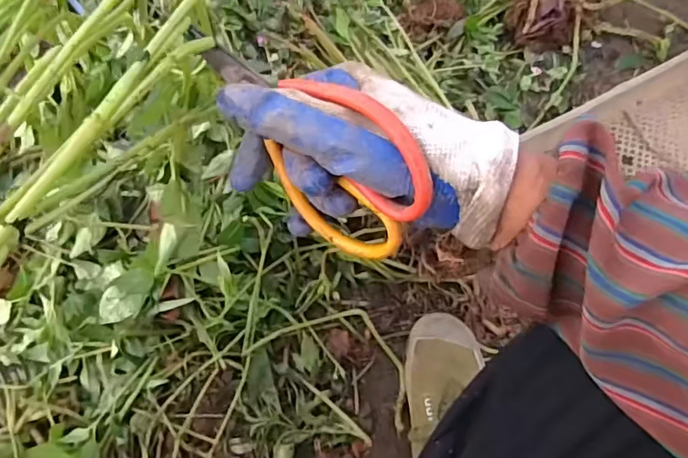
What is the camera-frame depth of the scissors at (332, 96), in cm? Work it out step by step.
Edges: (226, 51), (347, 255)
Physical size across the view ≈ 12.3 cm
Size in pixels = √((347 − 226)² + (255 − 51)²) = 237 px
Focal length ≈ 550 px
Depth = focal length × physical size / size in pixels = 550 × 12.3 / 237 = 28.5 cm
